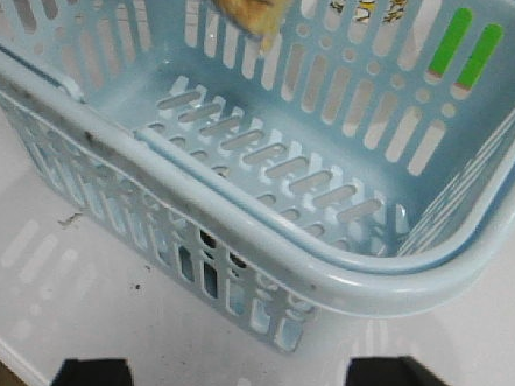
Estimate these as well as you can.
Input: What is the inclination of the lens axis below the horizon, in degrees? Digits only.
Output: 56
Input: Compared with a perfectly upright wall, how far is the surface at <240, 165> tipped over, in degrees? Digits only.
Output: 89
